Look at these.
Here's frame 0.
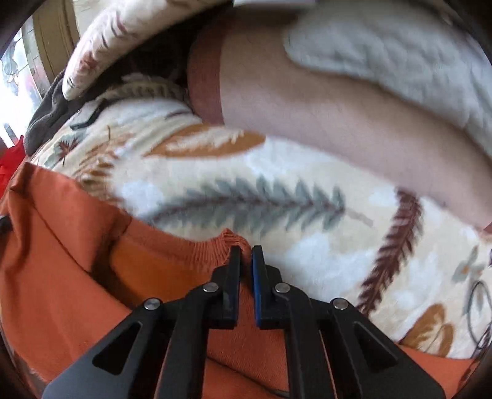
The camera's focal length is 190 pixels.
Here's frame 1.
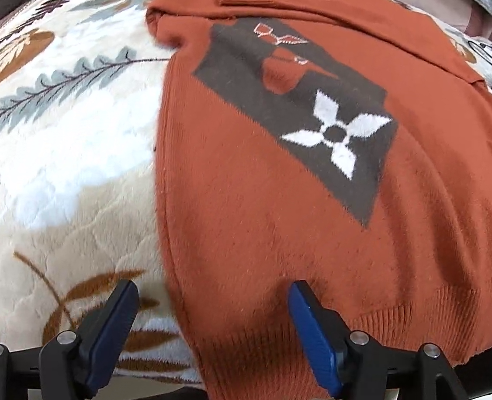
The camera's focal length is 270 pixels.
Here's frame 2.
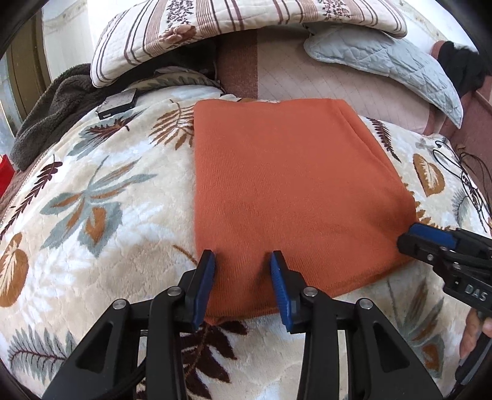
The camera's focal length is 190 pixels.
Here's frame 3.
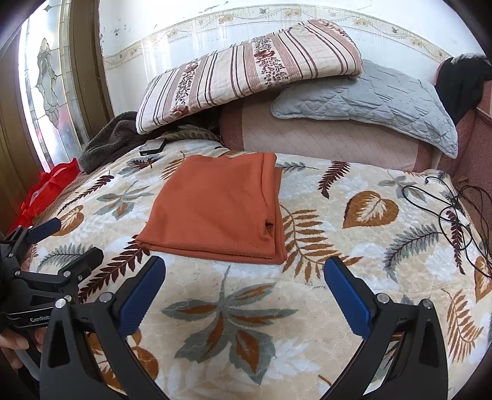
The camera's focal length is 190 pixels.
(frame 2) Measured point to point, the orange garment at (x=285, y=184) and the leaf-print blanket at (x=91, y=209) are 205 mm apart.
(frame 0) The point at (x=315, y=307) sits 68 mm from the camera.
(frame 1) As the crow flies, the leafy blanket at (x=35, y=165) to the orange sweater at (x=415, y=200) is 240 mm.
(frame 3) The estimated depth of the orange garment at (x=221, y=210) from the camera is 323 mm.
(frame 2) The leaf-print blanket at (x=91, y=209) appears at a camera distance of 163 mm.
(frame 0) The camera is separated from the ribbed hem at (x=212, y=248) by 152 mm.
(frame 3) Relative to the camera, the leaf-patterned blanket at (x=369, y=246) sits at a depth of 269 mm.
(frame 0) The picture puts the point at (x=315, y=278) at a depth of 142 mm.
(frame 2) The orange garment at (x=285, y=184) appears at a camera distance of 151 mm.
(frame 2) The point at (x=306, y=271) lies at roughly 115 mm from the camera.
